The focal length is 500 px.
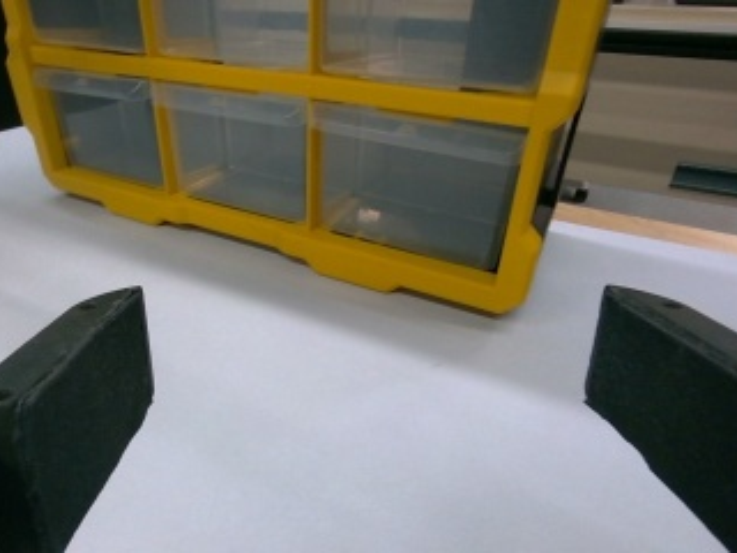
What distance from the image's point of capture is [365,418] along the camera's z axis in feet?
0.723

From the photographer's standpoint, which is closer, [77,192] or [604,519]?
[604,519]

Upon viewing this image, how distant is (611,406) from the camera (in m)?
0.098

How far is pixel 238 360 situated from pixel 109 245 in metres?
0.164

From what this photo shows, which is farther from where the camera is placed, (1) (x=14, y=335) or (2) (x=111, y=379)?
(1) (x=14, y=335)

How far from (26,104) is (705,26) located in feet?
3.636

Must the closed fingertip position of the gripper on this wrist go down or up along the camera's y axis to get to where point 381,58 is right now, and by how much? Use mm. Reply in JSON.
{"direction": "up", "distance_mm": 121}

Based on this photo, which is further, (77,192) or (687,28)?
(687,28)

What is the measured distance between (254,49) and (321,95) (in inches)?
2.13

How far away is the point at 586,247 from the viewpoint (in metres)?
0.376

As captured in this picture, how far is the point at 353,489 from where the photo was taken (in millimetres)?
189

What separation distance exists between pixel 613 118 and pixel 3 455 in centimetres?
142.5

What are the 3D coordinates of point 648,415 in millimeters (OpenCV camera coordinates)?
(47, 24, 89)

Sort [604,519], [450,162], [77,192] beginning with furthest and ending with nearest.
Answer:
[77,192]
[450,162]
[604,519]

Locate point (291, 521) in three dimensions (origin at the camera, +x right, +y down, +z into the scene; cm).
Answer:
(-2.8, 8.7, 17.5)

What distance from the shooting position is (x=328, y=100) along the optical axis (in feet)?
0.901

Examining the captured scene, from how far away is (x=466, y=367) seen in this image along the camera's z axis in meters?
0.255

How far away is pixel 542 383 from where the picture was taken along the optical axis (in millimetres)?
247

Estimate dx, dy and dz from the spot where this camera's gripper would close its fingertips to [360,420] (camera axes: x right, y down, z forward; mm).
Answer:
(-3, 54, 106)

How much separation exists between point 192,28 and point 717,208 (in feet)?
4.436

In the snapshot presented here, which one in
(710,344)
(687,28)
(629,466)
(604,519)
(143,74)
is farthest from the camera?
(687,28)

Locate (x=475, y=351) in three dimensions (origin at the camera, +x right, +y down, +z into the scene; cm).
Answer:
(5.5, 3.9, 26.6)

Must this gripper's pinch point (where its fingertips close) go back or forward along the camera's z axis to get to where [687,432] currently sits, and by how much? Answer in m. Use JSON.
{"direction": "back", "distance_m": 0.031}

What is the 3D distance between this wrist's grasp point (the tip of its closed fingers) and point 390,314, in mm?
178

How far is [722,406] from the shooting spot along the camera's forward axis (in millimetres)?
76

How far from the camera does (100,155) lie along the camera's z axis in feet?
1.248

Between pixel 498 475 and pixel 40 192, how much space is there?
0.431 meters
